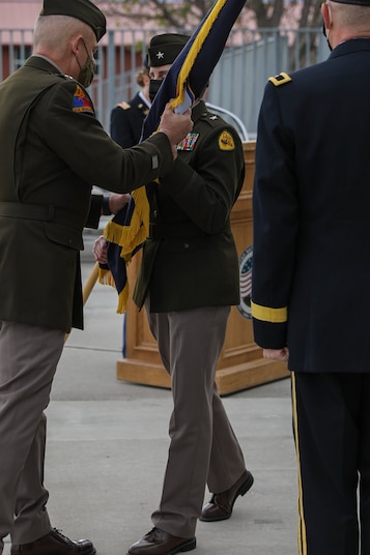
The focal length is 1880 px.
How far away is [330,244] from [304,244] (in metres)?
0.11

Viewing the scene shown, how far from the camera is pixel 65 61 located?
258 inches

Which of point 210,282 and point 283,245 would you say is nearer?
point 283,245

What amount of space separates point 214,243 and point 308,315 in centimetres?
226

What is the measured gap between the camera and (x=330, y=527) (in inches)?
204

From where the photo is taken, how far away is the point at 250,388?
1168 cm

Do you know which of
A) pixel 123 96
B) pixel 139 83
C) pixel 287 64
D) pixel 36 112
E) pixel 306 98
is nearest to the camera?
pixel 306 98

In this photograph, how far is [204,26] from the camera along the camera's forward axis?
6762 millimetres

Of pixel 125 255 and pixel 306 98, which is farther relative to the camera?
pixel 125 255

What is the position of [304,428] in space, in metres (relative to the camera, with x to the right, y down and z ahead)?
(0.33, 0.42, 5.24)

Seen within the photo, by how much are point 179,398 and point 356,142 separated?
2435 mm

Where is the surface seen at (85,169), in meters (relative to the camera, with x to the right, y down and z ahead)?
(-0.33, -0.36, 6.18)

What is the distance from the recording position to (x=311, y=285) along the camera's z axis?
517 centimetres

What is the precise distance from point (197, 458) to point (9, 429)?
116 centimetres

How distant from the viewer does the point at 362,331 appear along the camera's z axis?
16.6 ft

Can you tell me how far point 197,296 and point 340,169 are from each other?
225cm

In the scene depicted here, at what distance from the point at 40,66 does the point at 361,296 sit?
1841 millimetres

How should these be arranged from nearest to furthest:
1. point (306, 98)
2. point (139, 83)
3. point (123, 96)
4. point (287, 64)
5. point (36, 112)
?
point (306, 98) → point (36, 112) → point (139, 83) → point (287, 64) → point (123, 96)

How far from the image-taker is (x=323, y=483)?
520 cm

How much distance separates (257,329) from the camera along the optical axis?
5.38 metres

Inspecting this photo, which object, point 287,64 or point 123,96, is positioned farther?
point 123,96

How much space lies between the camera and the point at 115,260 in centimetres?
738

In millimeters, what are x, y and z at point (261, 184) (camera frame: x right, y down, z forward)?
(210, -253, 5122)
